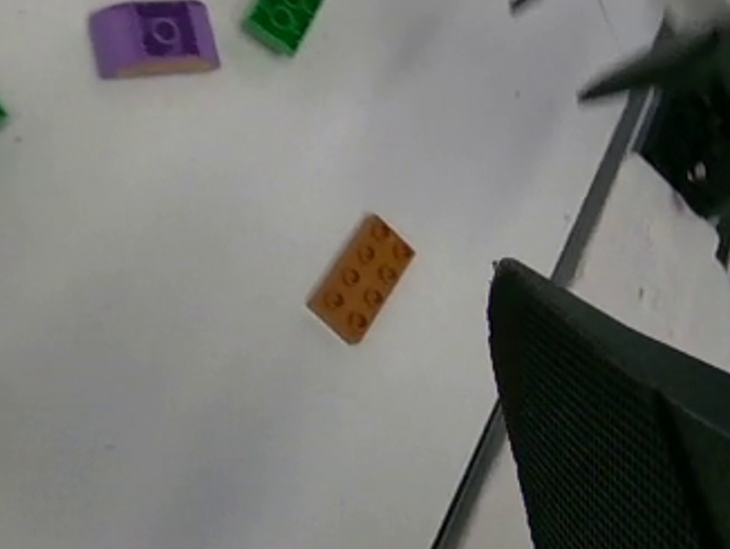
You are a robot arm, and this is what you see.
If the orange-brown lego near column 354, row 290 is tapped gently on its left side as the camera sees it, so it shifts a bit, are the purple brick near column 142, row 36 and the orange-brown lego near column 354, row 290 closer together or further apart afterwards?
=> Further apart
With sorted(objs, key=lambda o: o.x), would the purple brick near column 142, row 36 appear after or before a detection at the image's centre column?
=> Before
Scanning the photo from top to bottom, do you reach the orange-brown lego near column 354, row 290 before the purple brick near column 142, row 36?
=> No
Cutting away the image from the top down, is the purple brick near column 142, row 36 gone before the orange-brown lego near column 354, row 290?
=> Yes
